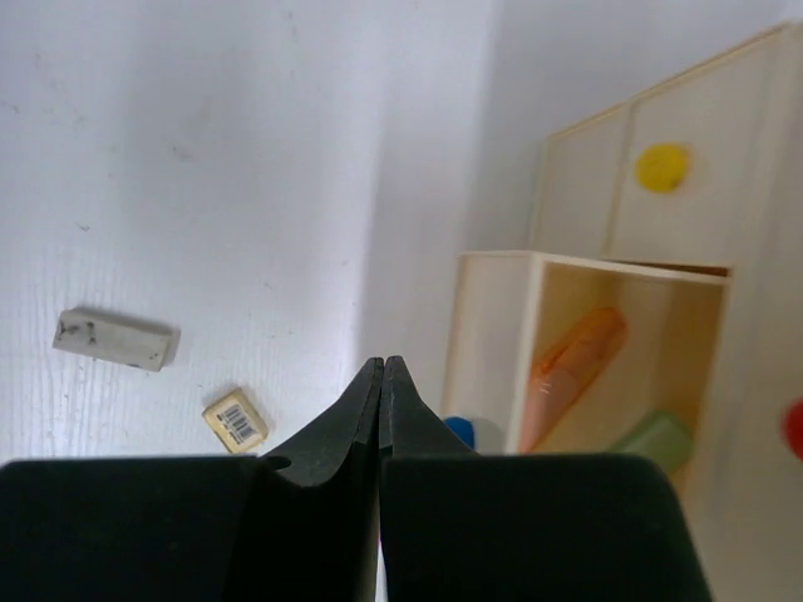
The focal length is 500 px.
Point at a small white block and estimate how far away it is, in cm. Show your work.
Position in the image: (116, 339)
Opposite edges: (108, 359), (118, 317)
Apparent size = √((118 − 108)² + (359 − 317)²) = 43 px
True size ≈ 2.3 cm
Distance from the camera = focal length × true size / apparent size = 500 × 2.3 / 43 = 26.7 cm
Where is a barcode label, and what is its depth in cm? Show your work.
Position in the image: (232, 417)
Opposite edges: (227, 409), (247, 438)
Apparent size = √((247 − 227)² + (438 − 409)²) = 35 px
True size ≈ 2.1 cm
Distance from the camera = focal length × true size / apparent size = 500 × 2.1 / 35 = 30.0 cm
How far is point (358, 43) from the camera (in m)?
0.278
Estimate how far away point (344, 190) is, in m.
0.286
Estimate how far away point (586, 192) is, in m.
0.249
